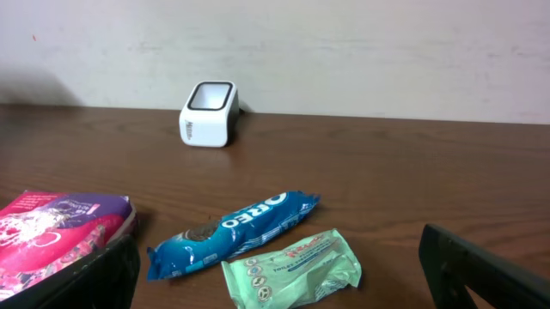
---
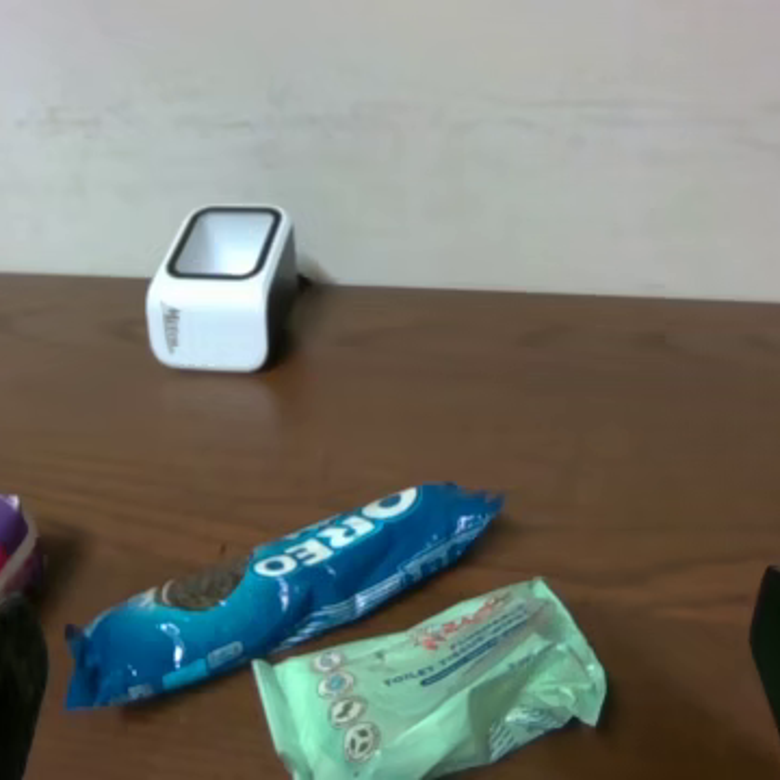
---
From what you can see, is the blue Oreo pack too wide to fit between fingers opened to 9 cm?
no
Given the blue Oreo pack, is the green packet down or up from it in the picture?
down
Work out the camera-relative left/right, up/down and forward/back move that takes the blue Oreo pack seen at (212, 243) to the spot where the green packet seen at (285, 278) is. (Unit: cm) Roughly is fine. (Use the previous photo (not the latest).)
7 to the right, 2 down, 4 back
